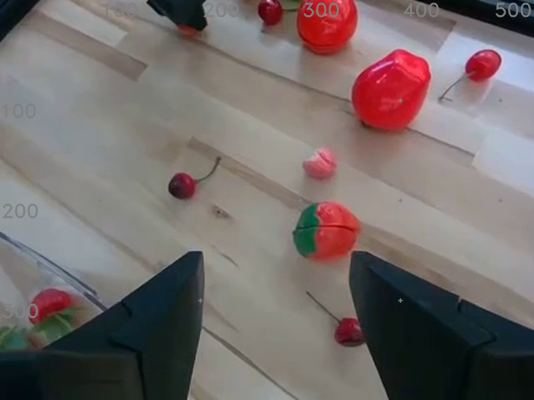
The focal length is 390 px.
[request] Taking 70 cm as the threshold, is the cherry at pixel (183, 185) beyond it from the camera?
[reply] no
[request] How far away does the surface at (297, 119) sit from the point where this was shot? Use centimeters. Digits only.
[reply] 35.2
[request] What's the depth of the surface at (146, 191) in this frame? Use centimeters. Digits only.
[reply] 34.9
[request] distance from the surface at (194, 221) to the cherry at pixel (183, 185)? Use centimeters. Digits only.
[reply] 3.2
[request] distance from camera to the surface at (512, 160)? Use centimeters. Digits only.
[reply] 31.0
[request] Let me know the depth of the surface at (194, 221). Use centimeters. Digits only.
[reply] 33.1
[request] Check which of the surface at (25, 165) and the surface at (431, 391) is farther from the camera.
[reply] surface at (25, 165)
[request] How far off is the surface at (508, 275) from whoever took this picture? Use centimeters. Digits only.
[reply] 28.1
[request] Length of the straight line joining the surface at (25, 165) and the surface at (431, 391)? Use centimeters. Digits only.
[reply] 42.1
